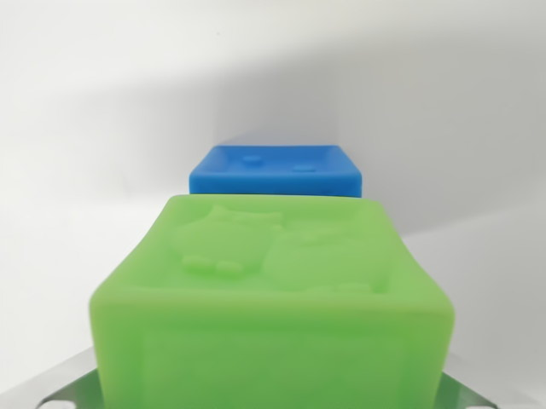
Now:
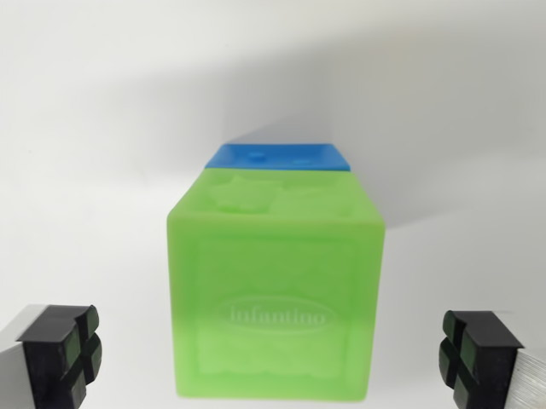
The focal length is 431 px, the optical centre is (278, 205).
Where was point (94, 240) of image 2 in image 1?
[71, 257]
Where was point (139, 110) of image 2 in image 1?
[118, 110]
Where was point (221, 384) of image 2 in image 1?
out of view
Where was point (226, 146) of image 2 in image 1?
[217, 148]
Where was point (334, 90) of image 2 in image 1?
[339, 84]
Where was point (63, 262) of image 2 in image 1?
[38, 282]
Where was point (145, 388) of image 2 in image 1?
out of view
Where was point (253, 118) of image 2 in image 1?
[248, 117]
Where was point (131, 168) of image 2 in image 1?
[111, 176]
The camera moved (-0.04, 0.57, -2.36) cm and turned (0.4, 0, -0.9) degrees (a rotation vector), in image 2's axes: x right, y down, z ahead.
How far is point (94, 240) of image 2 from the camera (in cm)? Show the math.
Match in image 1: (71, 257)
Lens distortion: small
Without the rotation = (71, 257) rotated by (-0.4, 0, 0.9) degrees = (70, 257)
Shift in x = 70 − 94 = -24 px
Pixels from centre = 70 − 278 = -208 px
Depth = (focal length × move right − pixels from centre × move ahead) / shift = (431 × (-0.04) − (-208) × (-2.36)) / (-24) = (-17.24 − 490.88) / (-24) = -508.12 / (-24) = 21.2 cm
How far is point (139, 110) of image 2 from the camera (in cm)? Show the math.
Match in image 1: (118, 110)
Lens distortion: small
Without the rotation = (118, 110) rotated by (-0.4, 0, 0.9) degrees = (120, 111)
Shift in x = 120 − 139 = -19 px
Pixels from centre = 120 − 278 = -158 px
Depth = (focal length × move right − pixels from centre × move ahead) / shift = (431 × (-0.04) − (-158) × (-2.36)) / (-19) = (-17.24 − 372.88) / (-19) = -390.12 / (-19) = 20.5 cm
